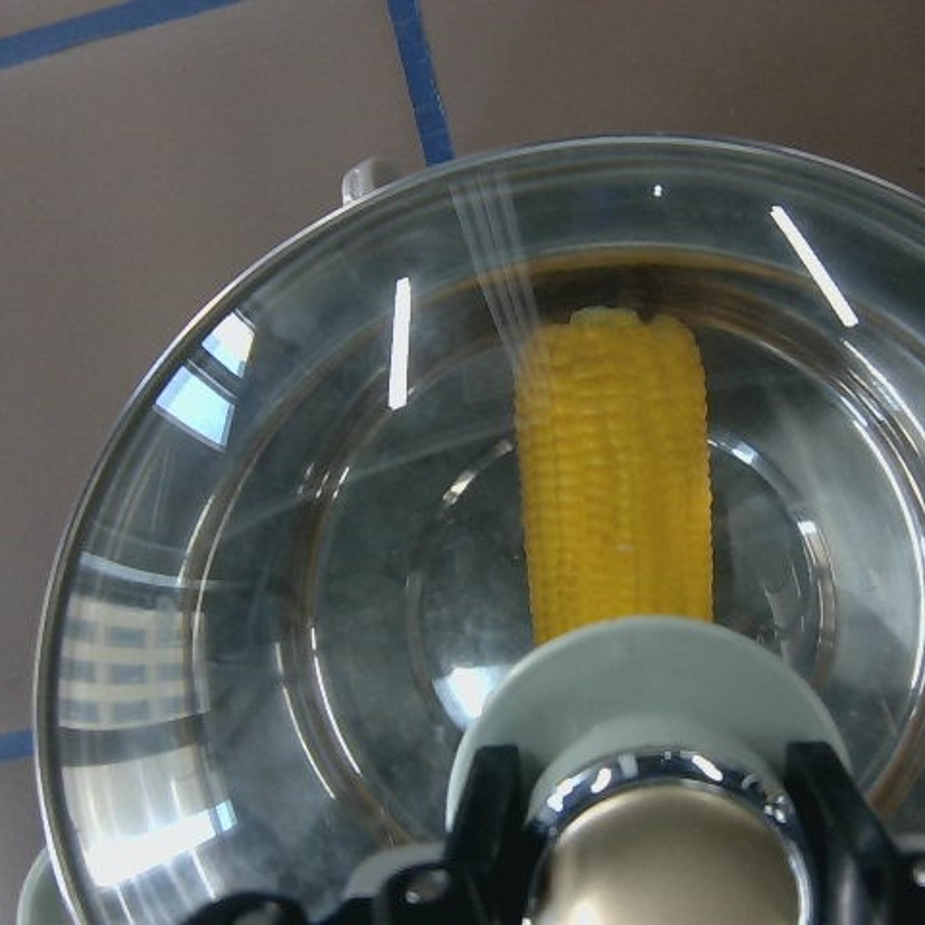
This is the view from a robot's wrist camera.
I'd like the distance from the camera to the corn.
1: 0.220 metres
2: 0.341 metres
1
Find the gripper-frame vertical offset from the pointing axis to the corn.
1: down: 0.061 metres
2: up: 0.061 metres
2
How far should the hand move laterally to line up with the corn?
Left: 0.006 metres
